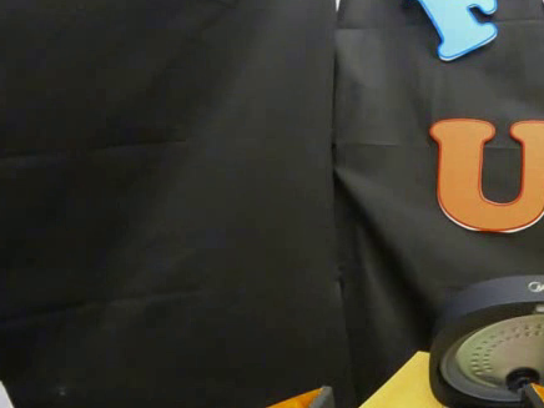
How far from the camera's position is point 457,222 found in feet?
2.747

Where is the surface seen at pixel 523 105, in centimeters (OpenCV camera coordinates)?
(54.5, -26.9, 74.3)

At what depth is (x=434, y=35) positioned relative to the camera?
0.875m

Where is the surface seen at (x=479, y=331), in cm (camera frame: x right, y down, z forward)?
(18.0, 13.4, 30.6)

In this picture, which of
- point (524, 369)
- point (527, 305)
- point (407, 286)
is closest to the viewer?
point (527, 305)

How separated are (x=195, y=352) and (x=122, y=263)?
254mm

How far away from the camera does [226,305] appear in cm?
82.6

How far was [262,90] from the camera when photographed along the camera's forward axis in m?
0.871

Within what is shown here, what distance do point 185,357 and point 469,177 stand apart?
77.2cm

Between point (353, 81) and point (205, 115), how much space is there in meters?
0.419

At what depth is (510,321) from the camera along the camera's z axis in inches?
11.55

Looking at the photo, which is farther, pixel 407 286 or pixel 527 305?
pixel 407 286

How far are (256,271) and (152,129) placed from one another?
402mm

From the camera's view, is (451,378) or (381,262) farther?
(381,262)

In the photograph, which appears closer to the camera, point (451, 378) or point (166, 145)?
point (451, 378)

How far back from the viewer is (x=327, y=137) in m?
0.987

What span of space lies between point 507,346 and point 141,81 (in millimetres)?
743

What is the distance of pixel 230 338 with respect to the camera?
0.827m

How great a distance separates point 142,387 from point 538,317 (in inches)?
28.60

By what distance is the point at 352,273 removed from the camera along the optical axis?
1.010 meters

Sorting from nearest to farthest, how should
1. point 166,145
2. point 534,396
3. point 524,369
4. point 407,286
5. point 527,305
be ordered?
point 534,396, point 527,305, point 524,369, point 166,145, point 407,286

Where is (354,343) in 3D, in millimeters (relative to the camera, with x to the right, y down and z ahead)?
(203, 430, 1008)

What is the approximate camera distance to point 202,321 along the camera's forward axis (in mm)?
795
